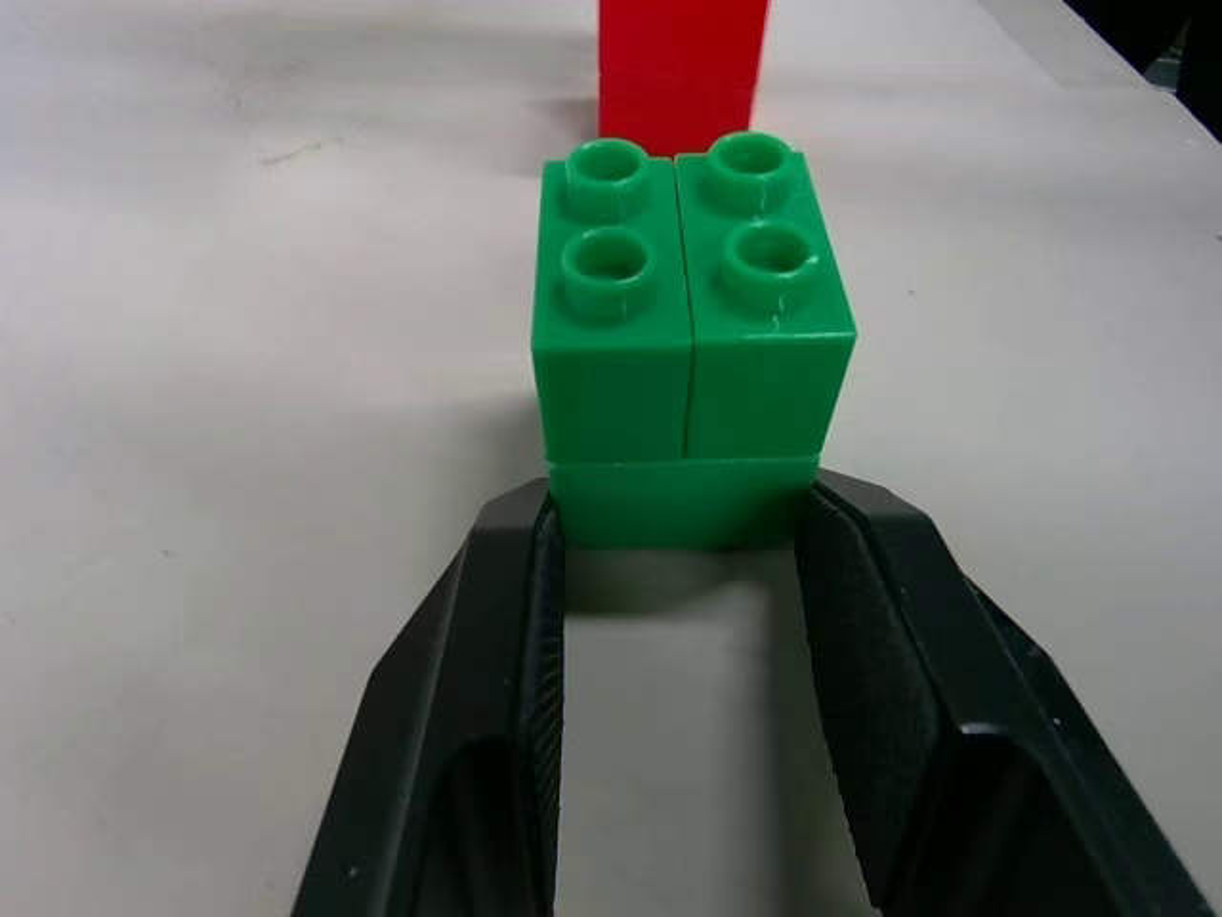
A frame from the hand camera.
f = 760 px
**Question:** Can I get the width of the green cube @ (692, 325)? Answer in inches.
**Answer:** 1.3

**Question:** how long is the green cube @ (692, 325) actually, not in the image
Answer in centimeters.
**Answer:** 4.8

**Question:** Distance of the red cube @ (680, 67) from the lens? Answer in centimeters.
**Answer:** 13.5

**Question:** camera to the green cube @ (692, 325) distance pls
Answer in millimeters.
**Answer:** 77

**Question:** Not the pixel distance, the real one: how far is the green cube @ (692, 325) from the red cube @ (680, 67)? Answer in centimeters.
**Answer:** 8.1

